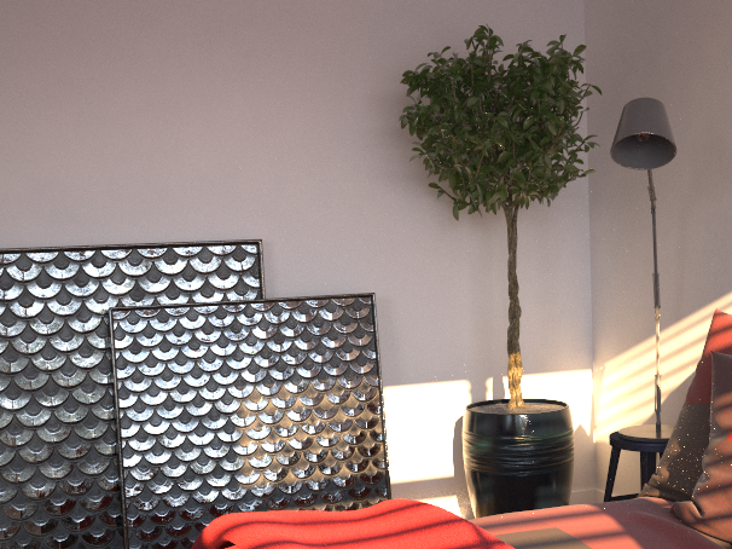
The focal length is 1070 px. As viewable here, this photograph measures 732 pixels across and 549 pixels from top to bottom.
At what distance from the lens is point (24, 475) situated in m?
3.85

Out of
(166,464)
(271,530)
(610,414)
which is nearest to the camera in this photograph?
(271,530)

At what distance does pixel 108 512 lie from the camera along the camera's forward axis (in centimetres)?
393

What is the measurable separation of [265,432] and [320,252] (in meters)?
0.77

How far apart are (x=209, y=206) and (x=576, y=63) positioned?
1.49 m

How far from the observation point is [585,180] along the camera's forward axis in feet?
15.4

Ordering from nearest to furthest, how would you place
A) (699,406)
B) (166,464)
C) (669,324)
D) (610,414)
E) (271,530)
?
(271,530), (699,406), (166,464), (669,324), (610,414)

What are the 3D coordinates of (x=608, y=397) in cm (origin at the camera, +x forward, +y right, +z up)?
(462, 105, -53)

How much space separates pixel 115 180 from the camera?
407 centimetres

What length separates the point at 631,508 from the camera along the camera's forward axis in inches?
100

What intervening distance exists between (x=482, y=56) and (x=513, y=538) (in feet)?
7.52

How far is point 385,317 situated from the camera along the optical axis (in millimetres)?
4418

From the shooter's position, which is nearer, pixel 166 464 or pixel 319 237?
pixel 166 464

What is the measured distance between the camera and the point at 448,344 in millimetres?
4508

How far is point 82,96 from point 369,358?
1.46 m

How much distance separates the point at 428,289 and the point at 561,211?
707 millimetres

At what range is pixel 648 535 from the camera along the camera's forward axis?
2320mm

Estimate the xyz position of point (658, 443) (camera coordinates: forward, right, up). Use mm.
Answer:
(3639, 1007, -579)

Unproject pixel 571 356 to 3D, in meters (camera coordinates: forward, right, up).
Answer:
(4.69, 0.91, -0.36)

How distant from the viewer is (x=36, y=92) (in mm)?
3976

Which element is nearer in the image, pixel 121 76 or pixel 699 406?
pixel 699 406

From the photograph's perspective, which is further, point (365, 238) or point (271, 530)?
point (365, 238)

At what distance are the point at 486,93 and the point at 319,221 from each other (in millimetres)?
837
